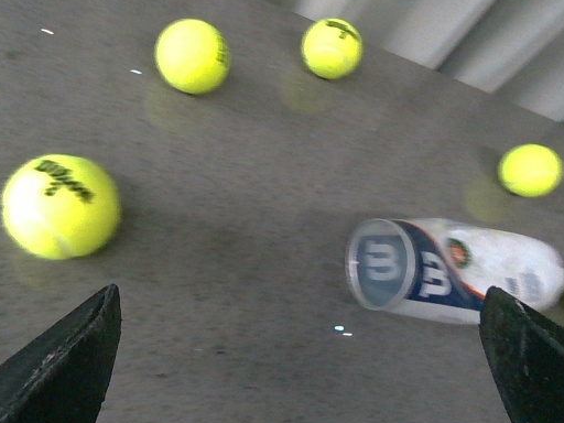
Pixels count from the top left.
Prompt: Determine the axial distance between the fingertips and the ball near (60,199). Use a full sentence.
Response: The remaining forward travel before the fingers are even with the ball near (60,199) is 14.9 centimeters.

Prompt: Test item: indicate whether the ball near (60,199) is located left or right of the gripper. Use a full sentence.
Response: For alignment with the ball near (60,199), the direction of travel is left.

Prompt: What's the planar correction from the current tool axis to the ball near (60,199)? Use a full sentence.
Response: Aligning the claw with the ball near (60,199) in the gripper's own frame takes 12.4 centimeters to the left and 5.3 centimeters down.

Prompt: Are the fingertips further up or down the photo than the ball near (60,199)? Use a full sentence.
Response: The fingertips are further down in the photo.

